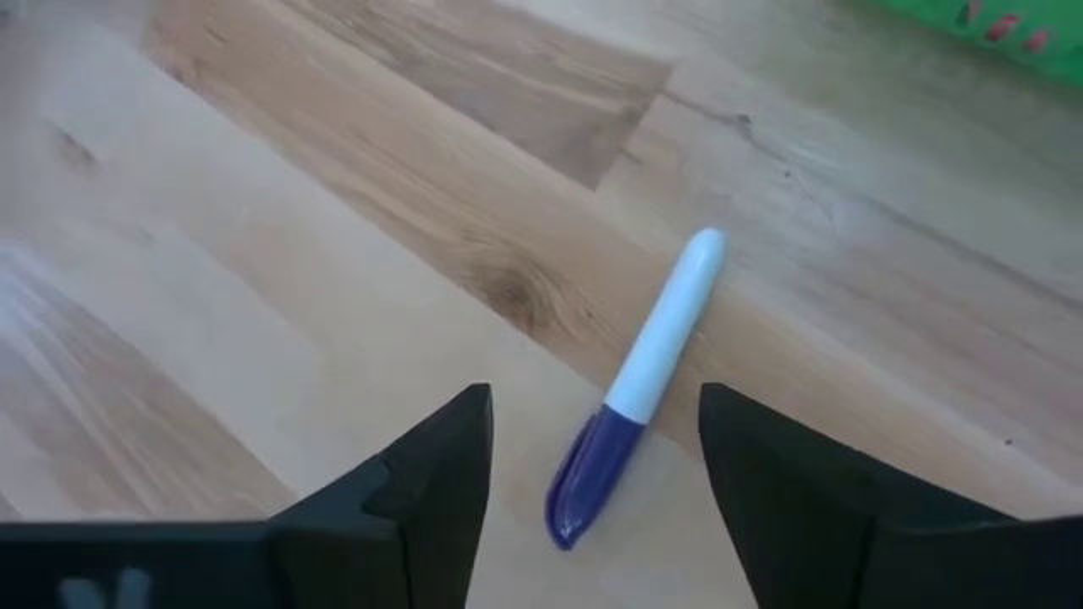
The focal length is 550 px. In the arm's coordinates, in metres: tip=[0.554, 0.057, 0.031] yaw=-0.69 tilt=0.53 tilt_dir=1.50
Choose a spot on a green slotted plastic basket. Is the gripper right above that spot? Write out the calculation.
Green slotted plastic basket: pixel (1033, 27)
Going straight down, the gripper lands at: (624, 388)
Error right in the image ≈ 0.085 m
Error up in the image ≈ 0.076 m
Image right, in the arm's axes = (cos(yaw), sin(yaw)) = (cos(-0.69), sin(-0.69)) = (0.771, -0.637)
Image up, in the arm's axes = (-sin(yaw), cos(yaw)) = (0.637, 0.771)
Move = error right × image right + error up × image up = 0.085 × (0.771, -0.637) + 0.076 × (0.637, 0.771) = (0.114, 0.004) m
Target = tip + move = (0.554, 0.057) + (0.114, 0.004) = (0.668, 0.061) m
Length of the move = √(0.114² + 0.004²) = 0.114 m
Lined up (within 0.02 m)? 0.114 ≥ 0.02, so no
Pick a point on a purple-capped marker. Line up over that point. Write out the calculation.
Purple-capped marker: pixel (588, 474)
Going straight down, the gripper lands at: (624, 388)
Error right in the image ≈ -0.009 m
Error up in the image ≈ -0.023 m
Image right, in the arm's axes = (cos(yaw), sin(yaw)) = (cos(-0.69), sin(-0.69)) = (0.771, -0.637)
Image up, in the arm's axes = (-sin(yaw), cos(yaw)) = (0.637, 0.771)
Move = error right × image right + error up × image up = -0.009 × (0.771, -0.637) + (-0.023) × (0.637, 0.771) = (-0.022, -0.012) m
Target = tip + move = (0.554, 0.057) + (-0.022, -0.012) = (0.532, 0.045) m
Length of the move = √((-0.022)² + (-0.012)²) = 0.025 m
Lined up to begin with (within 0.02 m)? 0.025 ≥ 0.02, so no
